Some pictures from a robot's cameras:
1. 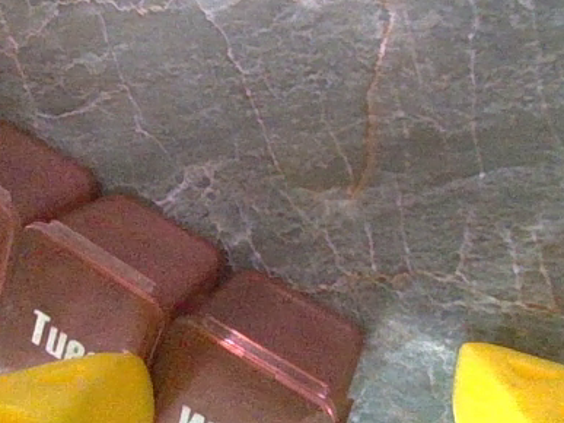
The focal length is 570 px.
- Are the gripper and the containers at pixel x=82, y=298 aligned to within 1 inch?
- No
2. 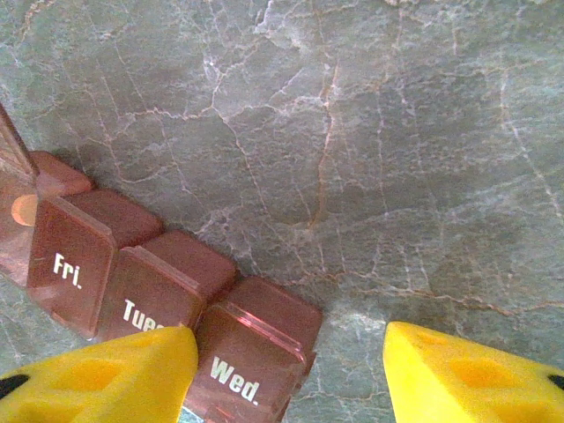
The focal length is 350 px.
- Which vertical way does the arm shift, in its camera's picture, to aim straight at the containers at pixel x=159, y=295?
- Up
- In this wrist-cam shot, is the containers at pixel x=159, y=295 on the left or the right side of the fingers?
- Left
